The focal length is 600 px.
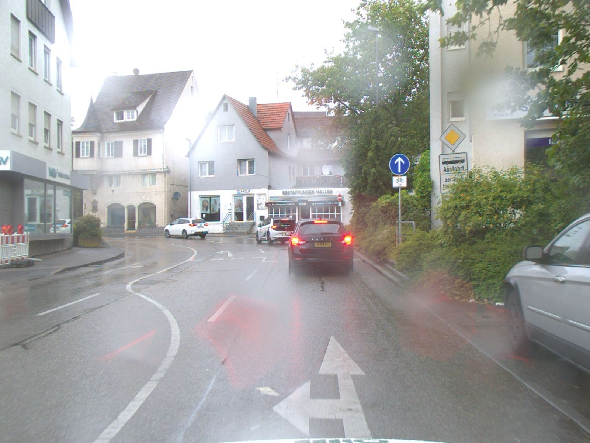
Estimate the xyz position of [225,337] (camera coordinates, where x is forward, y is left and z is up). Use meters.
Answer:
(7.85, 0.91, -1.45)

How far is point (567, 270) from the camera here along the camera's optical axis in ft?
17.7

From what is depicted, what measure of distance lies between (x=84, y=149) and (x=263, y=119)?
1721cm

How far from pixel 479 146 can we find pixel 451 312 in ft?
19.8

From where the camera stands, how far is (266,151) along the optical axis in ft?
168

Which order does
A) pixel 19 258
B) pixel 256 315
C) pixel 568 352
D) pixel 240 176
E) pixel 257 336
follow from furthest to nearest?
pixel 240 176, pixel 19 258, pixel 256 315, pixel 257 336, pixel 568 352

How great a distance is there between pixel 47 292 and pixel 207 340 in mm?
7666

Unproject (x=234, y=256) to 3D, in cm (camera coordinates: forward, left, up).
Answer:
(2542, 259, -140)

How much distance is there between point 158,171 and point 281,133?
11.8 m

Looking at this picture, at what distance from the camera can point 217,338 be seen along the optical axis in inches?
306

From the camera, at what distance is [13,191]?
22.3 meters

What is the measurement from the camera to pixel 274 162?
2077 inches

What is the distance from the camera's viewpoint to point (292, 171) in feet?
191

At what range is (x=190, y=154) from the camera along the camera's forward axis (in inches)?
2109

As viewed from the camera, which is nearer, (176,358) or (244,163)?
(176,358)

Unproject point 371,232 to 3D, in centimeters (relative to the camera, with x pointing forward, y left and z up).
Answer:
(2171, -282, -38)

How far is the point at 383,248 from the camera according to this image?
59.0ft

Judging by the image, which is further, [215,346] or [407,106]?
[407,106]

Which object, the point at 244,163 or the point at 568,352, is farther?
the point at 244,163

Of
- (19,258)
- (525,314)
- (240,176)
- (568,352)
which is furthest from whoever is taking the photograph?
(240,176)

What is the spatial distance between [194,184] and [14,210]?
1256 inches

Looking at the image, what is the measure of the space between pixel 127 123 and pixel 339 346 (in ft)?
177

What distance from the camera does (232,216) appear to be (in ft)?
172
